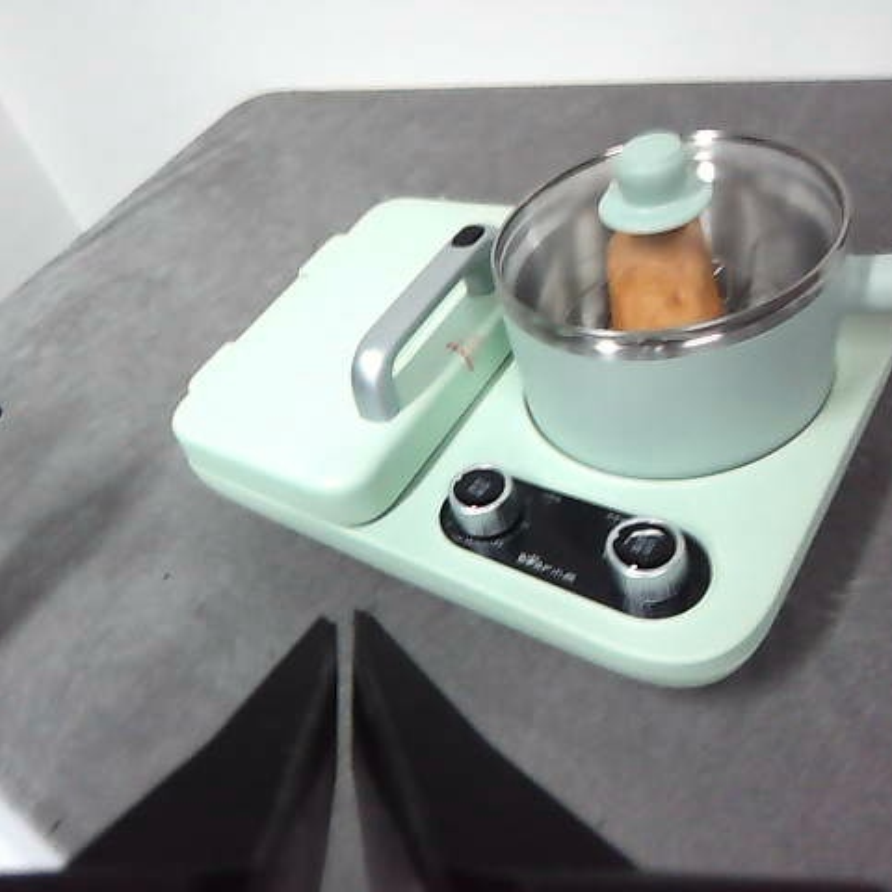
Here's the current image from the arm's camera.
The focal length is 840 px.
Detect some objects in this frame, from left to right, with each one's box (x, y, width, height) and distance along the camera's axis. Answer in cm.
- glass pot lid: [492, 130, 357, 229]; 40.3 cm
- orange-brown food: [606, 221, 119, 110]; 38.9 cm

